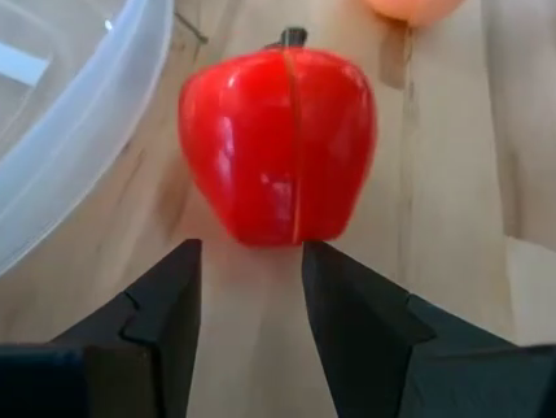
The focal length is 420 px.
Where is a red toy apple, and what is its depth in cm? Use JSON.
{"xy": [278, 127], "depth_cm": 9.3}
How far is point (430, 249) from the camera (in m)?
0.148
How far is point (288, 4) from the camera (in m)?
0.194
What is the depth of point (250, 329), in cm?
12.3
